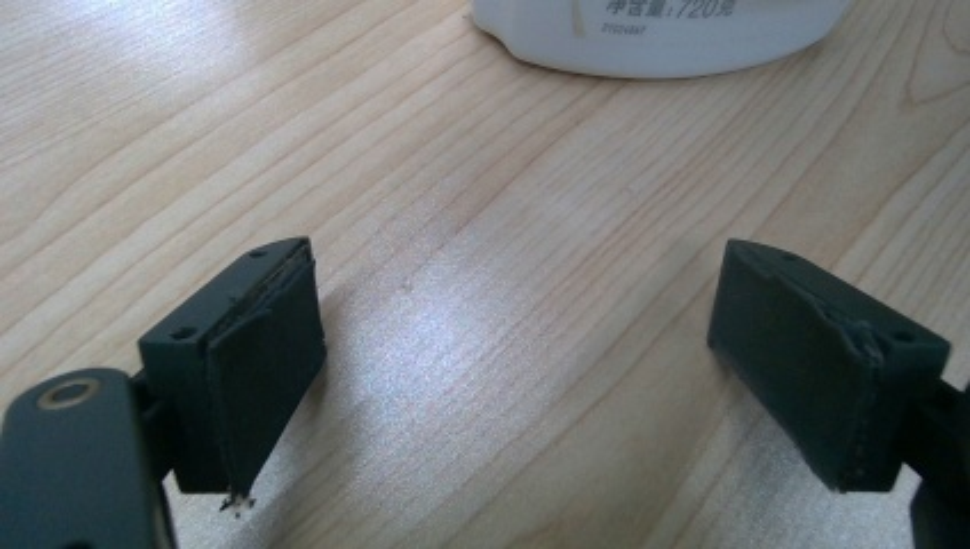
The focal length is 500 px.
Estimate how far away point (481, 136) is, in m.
0.12
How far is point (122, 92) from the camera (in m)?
0.13
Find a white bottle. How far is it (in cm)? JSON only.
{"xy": [632, 40], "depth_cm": 12.2}
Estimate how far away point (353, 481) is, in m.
0.09
